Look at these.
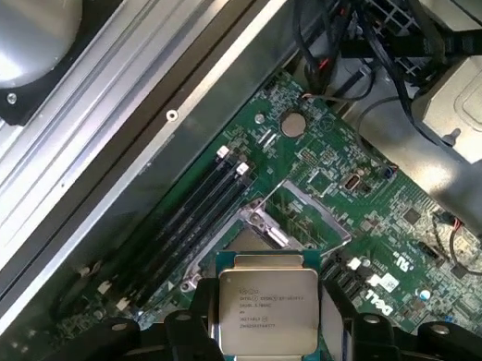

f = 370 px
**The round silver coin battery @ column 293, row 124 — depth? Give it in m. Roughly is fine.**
0.29

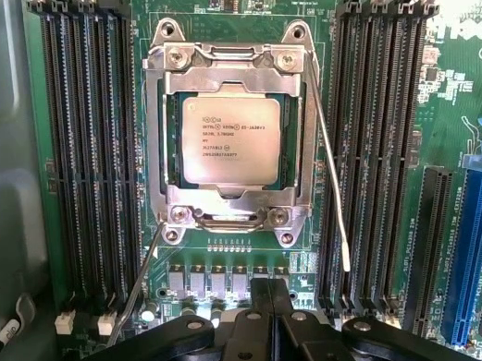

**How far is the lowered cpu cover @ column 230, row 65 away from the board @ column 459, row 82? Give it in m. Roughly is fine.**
0.10

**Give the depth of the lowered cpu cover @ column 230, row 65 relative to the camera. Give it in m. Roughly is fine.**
0.15

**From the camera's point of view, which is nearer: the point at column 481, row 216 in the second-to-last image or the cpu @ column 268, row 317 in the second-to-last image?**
cpu @ column 268, row 317 in the second-to-last image

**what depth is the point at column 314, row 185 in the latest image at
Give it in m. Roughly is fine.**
0.17

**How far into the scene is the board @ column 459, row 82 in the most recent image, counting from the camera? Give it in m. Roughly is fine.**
0.16

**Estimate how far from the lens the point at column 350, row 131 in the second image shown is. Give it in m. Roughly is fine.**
0.16

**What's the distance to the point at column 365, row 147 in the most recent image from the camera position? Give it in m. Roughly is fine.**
0.16

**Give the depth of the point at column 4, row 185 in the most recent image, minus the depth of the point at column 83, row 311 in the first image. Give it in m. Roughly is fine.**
-0.16

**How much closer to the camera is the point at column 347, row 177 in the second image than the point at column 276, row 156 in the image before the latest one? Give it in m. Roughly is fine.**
0.13

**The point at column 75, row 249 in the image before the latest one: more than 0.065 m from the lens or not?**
yes

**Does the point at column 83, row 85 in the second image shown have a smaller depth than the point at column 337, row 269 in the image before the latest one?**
yes

